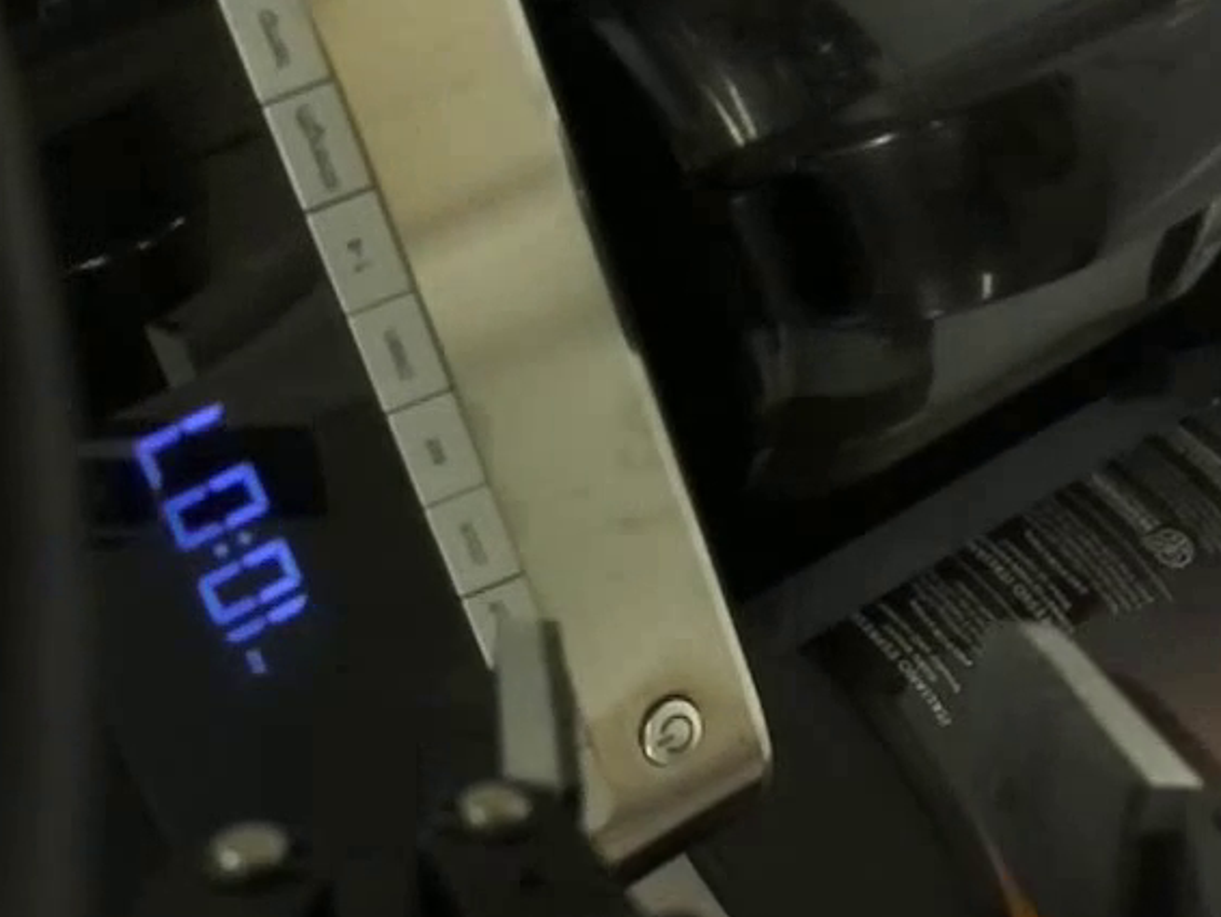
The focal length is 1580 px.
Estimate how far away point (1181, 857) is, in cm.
12.4
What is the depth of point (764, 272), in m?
0.26
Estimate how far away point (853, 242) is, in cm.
24.5
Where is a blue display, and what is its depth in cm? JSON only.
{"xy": [212, 501], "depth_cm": 23.7}
